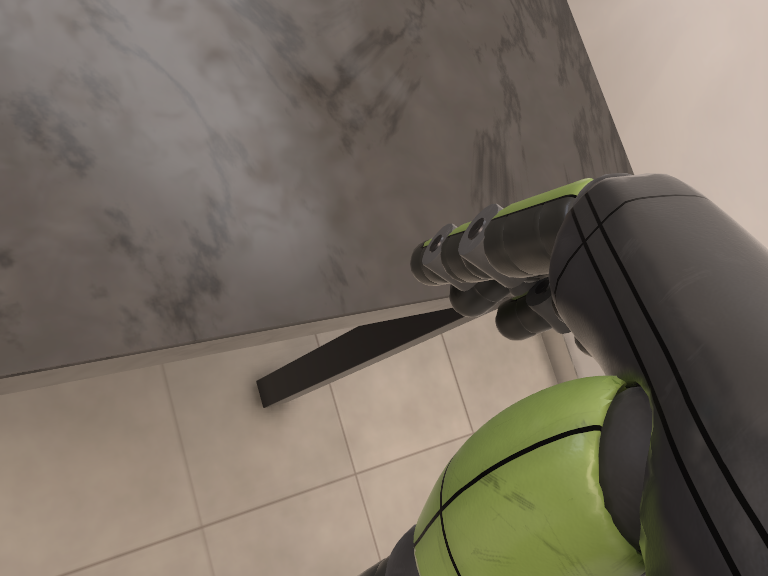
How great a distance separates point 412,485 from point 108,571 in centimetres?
56.1

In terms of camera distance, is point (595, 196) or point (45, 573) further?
point (45, 573)

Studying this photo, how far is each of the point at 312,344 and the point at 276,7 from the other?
2.869ft

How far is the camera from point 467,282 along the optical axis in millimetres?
201

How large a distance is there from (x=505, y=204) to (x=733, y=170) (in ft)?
2.90

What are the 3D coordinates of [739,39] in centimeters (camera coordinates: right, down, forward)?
(62.4, -43.6, 127.6)

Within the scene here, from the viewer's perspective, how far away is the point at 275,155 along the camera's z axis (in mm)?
501

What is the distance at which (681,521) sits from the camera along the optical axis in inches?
3.08

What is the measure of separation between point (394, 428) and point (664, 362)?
4.369ft

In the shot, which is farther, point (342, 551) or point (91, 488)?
point (342, 551)

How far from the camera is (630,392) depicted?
0.328 feet

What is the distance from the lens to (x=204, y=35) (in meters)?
0.50

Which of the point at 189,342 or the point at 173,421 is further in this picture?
the point at 173,421

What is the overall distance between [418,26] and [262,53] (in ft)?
0.55

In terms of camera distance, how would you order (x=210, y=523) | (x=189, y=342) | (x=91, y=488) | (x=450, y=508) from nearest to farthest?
(x=450, y=508)
(x=189, y=342)
(x=91, y=488)
(x=210, y=523)

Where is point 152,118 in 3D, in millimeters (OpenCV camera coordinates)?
(-146, -107, 457)

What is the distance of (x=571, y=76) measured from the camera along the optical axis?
2.422 feet

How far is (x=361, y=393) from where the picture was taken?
1.38 meters

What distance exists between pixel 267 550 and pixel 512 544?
117.4cm

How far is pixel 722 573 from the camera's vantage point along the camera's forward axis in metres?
0.07

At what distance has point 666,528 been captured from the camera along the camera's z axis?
8.0 cm

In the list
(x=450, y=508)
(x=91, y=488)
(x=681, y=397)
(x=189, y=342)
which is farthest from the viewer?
(x=91, y=488)

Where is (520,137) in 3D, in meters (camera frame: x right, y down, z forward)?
(0.124, -0.136, 0.659)
